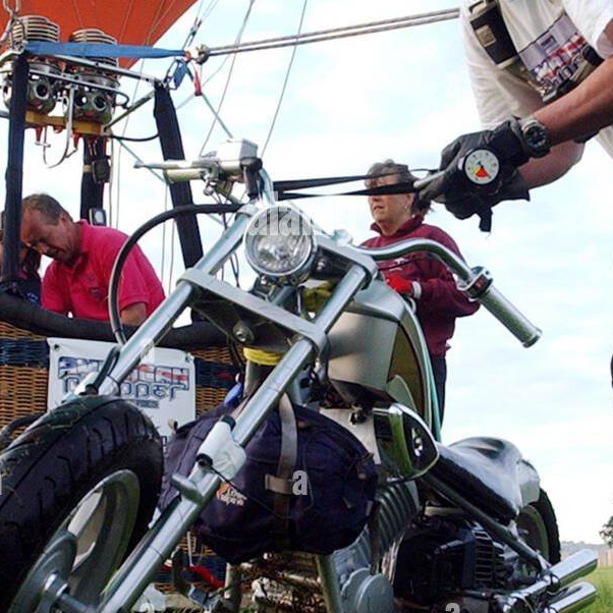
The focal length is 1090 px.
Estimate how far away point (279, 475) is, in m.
1.71
